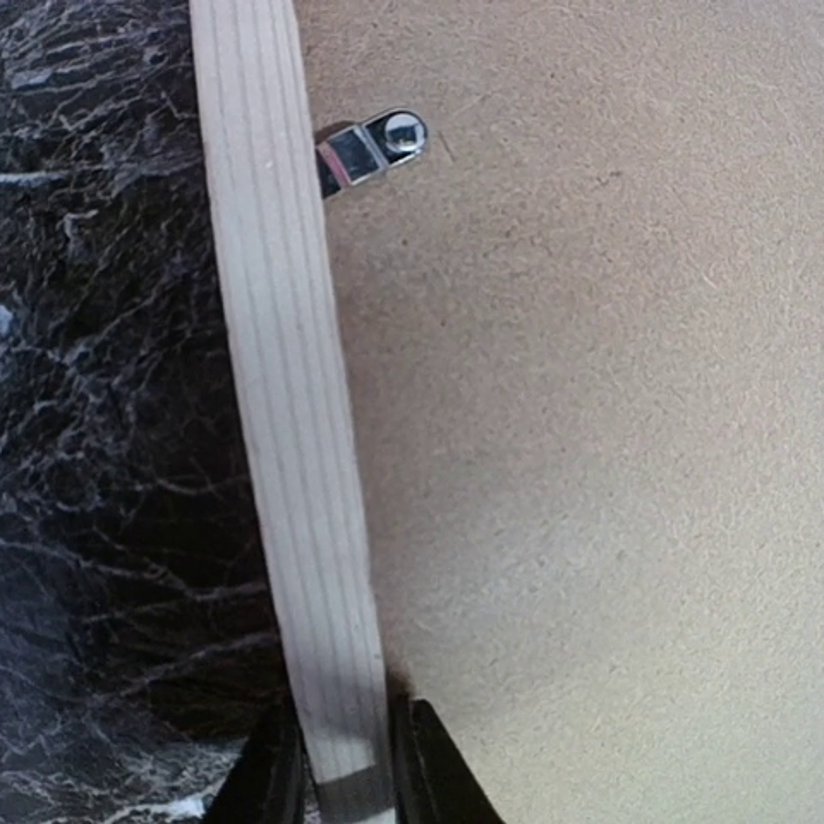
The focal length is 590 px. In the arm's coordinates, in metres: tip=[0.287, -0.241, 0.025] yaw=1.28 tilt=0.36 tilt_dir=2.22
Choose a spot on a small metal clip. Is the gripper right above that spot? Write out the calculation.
Small metal clip: at (359, 153)
Going straight down, the gripper lands at: (349, 726)
Gap right in the picture ≈ 0.006 m
Gap up in the picture ≈ 0.096 m
Picture right, in the arm's axes = (cos(yaw), sin(yaw)) = (cos(1.28), sin(1.28)) = (0.287, 0.958)
Picture up, in the arm's axes = (-sin(yaw), cos(yaw)) = (-0.958, 0.287)
Move = gap right · picture right + gap up · picture up = 0.006 · (0.287, 0.958) + 0.096 · (-0.958, 0.287) = (-0.090, 0.033) m
New position = tip + move = (0.287, -0.241) + (-0.090, 0.033) = (0.197, -0.208) m
Length of the move = √((-0.090)² + 0.033²) = 0.096 m
Lined up (within 0.02 m)? 0.096 ≥ 0.02, so no
